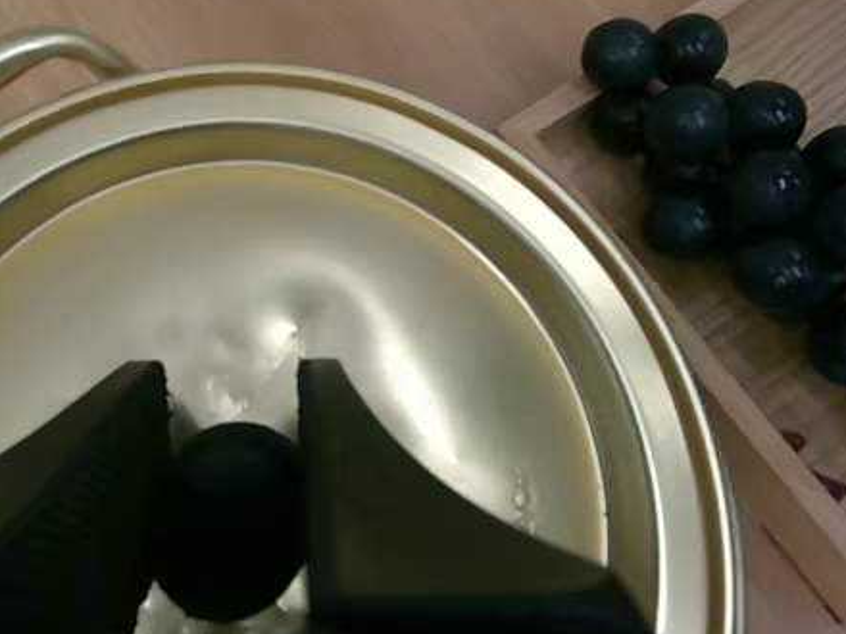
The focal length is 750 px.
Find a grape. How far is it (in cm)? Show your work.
Pixel: (748, 212)
Edge pixels: (762, 150), (775, 230)
Apparent size = √((775 − 762)² + (230 − 150)²) = 81 px
Actual size ≈ 2.1 cm
Distance = focal length × actual size / apparent size = 750 × 2.1 / 81 = 19.4 cm
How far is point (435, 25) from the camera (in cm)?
25.8
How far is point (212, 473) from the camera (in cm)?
11.3
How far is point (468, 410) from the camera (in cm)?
14.2
